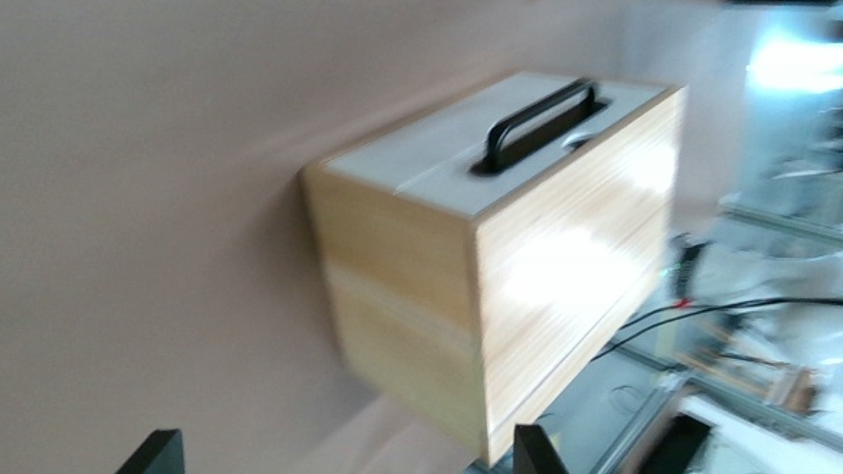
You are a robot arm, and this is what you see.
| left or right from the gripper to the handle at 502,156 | right |
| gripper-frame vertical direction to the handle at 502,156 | up |
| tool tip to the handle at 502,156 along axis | 32 cm |
